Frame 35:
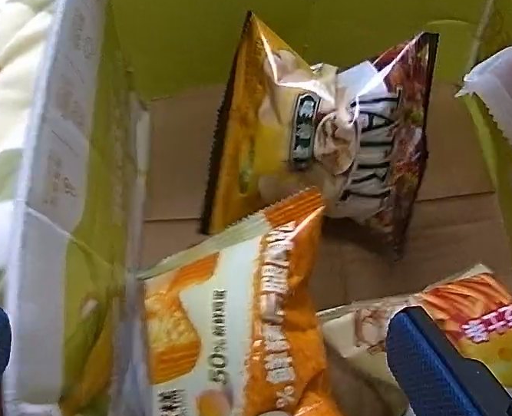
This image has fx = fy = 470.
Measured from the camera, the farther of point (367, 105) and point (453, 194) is point (453, 194).
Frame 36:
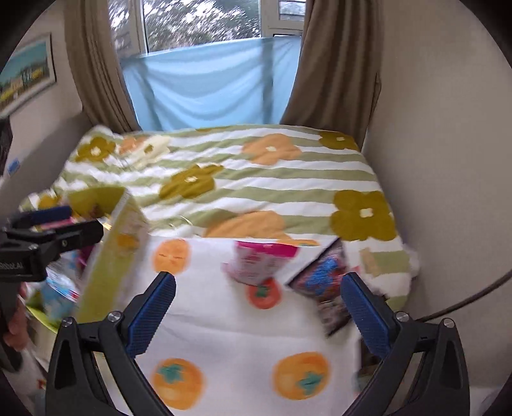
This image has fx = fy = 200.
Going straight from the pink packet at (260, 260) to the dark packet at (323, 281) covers 0.096 metres.
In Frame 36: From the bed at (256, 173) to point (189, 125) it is 0.877 metres.
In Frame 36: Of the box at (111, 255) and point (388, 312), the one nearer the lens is point (388, 312).
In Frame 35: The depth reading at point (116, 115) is 0.228 metres.
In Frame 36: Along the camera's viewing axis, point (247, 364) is 0.227 metres out.
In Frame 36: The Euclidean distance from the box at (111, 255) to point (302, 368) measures 0.341 metres.
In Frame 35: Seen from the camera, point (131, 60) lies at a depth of 0.257 metres.
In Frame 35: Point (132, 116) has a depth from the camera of 0.258 metres.
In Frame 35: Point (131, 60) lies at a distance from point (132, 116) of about 0.033 metres.
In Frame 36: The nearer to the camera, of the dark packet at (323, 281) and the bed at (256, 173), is the dark packet.
